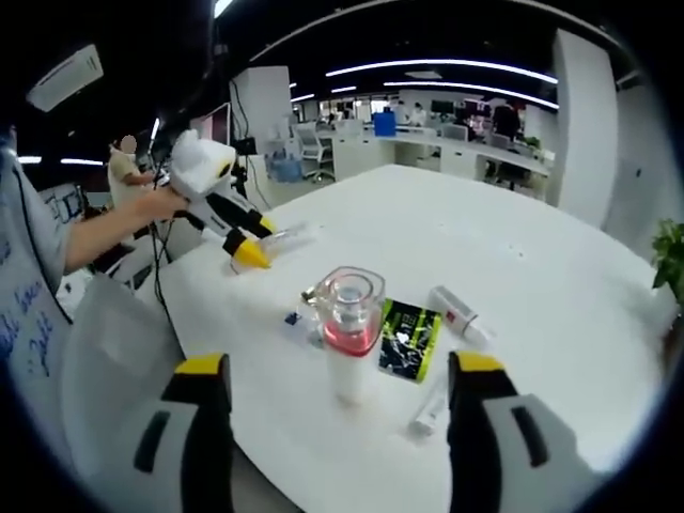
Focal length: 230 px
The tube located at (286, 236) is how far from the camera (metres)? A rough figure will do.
about 0.28 metres
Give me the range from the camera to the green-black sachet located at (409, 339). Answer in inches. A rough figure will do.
about 11 inches
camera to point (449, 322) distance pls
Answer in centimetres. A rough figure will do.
about 29 centimetres
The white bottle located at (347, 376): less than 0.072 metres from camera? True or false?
false
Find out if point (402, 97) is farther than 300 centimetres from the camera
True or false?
true
